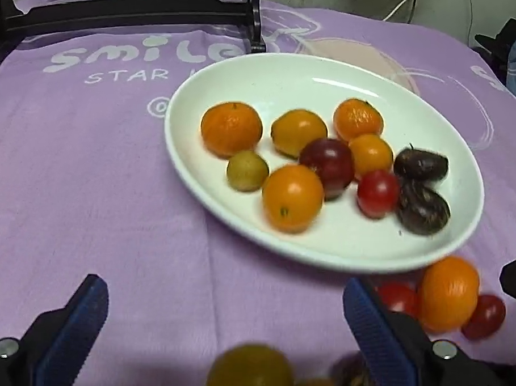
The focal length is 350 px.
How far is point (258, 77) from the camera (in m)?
0.32
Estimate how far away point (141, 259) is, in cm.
19.6
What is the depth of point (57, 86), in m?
0.32
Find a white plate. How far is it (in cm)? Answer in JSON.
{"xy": [406, 119], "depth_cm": 30.5}
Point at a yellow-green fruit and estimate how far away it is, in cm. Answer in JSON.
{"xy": [250, 385], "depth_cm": 12.4}
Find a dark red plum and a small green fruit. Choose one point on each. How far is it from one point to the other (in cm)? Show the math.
Dark red plum: pixel (327, 163), depth ≈ 21.4 cm
Small green fruit: pixel (247, 170), depth ≈ 22.2 cm
Difference in the image plane ≈ 5.1 cm
Depth difference = 22.2 − 21.4 = 0.8 cm
Total distance = √(difference in the image plane² + depth difference²) = √(5.1² + 0.8²) = 5.2 cm
